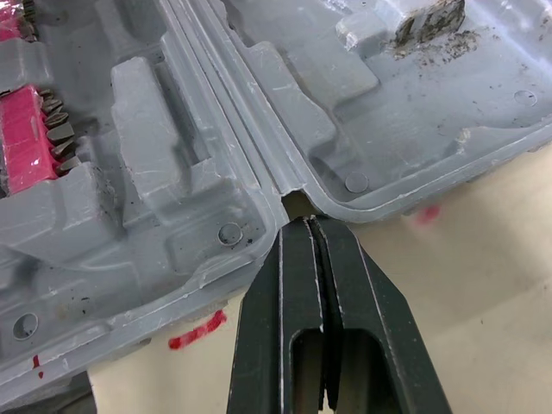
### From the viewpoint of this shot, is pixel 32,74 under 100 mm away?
no

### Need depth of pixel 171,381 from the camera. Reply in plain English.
Measured from the camera, pixel 171,381 is 102 mm away.

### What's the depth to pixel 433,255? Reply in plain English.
From the viewpoint of this photo, pixel 433,255 is 109 mm away.

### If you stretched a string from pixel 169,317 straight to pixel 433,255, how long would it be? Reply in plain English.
Measured in 3D, the distance from pixel 169,317 to pixel 433,255 is 83 mm.

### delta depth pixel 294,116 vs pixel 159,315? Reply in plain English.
The distance from the camera to pixel 294,116 exceeds that to pixel 159,315 by 24 mm.

